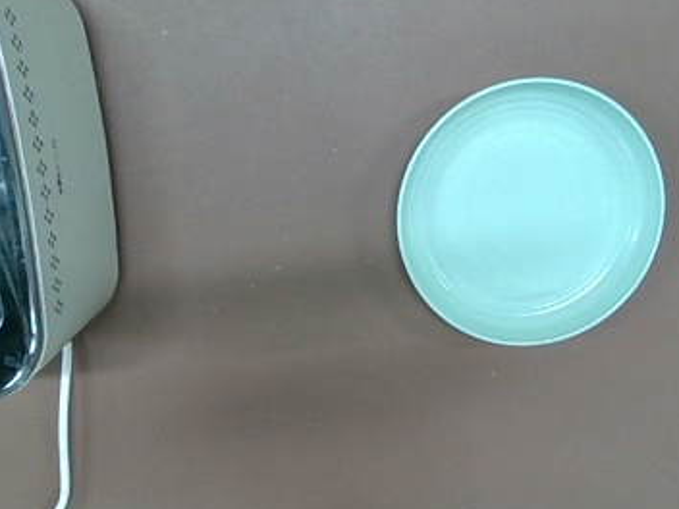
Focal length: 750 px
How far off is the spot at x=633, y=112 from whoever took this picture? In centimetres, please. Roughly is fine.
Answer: around 56 centimetres
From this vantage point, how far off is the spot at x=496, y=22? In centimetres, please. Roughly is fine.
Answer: around 55 centimetres
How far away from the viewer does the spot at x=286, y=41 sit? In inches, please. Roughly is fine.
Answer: around 21 inches
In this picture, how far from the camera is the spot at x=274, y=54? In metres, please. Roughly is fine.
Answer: around 0.55 metres
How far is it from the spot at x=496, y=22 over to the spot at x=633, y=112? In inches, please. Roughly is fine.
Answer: around 5 inches
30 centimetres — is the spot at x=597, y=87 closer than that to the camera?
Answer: nope
